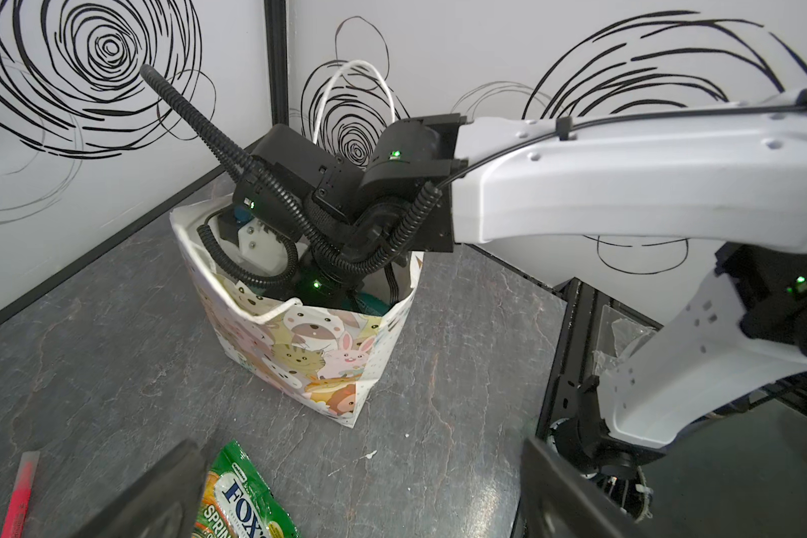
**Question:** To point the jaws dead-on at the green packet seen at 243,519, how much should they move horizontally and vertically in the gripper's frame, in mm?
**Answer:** 125 left, 297 down

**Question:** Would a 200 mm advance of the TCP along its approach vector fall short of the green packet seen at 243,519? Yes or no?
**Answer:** No

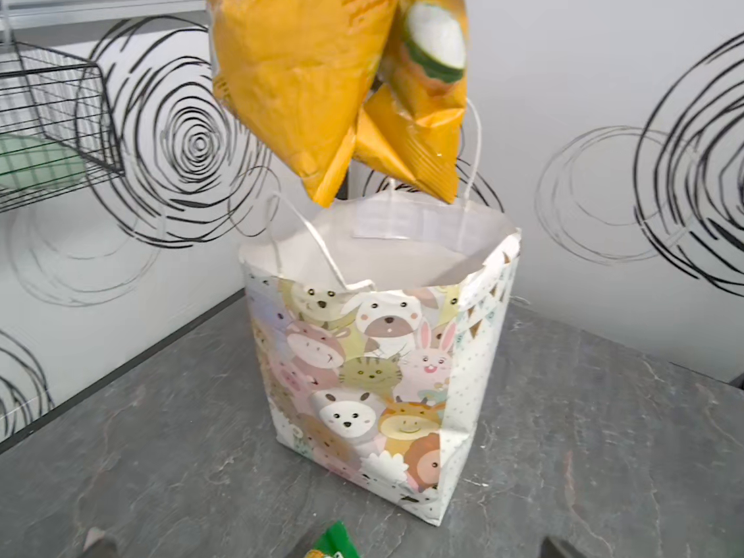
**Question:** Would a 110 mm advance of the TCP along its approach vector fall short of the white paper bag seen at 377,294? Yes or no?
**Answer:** Yes

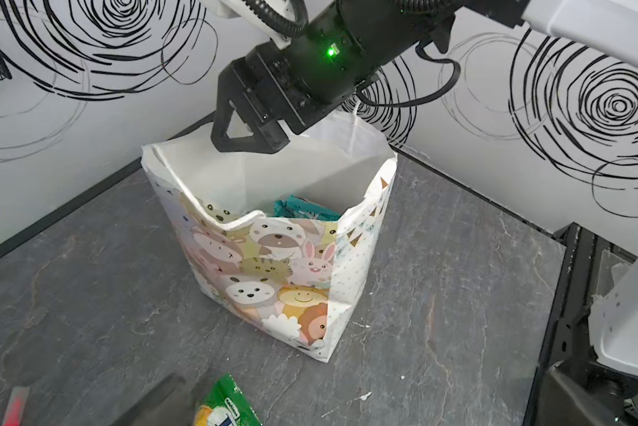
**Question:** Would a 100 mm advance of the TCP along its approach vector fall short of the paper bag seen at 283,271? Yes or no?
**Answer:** Yes

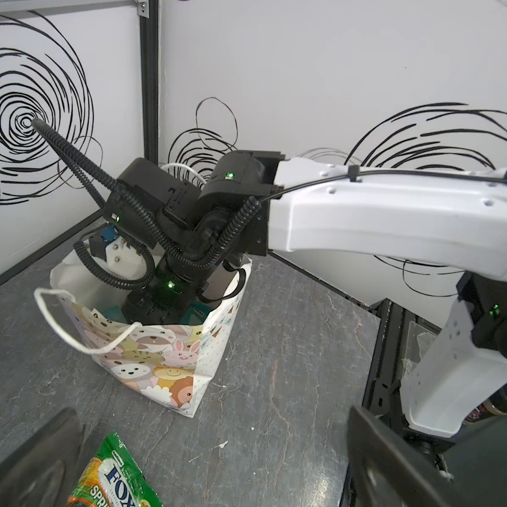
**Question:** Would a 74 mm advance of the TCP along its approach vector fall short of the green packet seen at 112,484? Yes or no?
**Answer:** Yes

